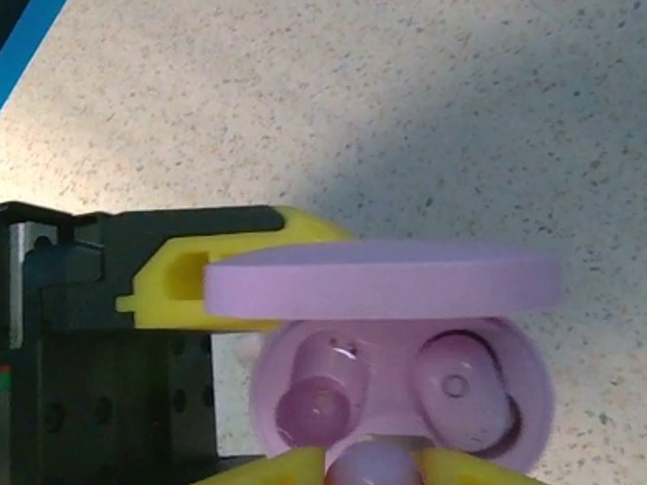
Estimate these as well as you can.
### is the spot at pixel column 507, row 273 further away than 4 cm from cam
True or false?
true

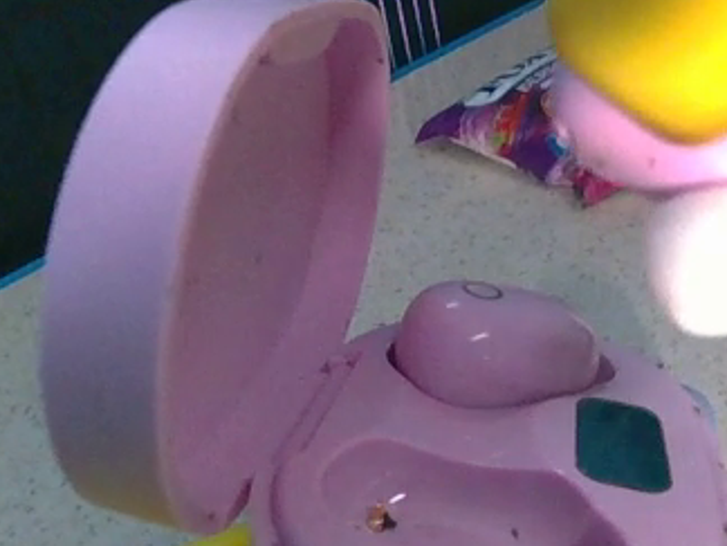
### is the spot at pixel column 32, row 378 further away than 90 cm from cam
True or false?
false

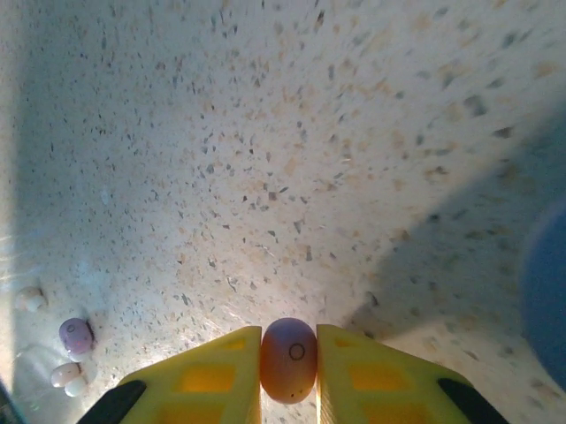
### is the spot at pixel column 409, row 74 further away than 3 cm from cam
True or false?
true

